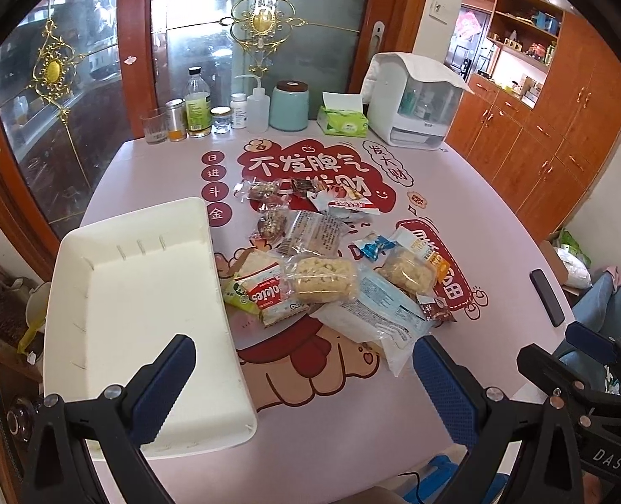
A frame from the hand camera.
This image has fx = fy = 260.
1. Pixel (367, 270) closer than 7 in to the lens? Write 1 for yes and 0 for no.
0
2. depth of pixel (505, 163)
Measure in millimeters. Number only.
1596
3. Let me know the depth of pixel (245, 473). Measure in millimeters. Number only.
205
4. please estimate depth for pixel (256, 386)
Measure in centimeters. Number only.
27.8
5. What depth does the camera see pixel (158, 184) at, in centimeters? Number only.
47.8
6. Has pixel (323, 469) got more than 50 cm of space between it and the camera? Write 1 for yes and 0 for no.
0
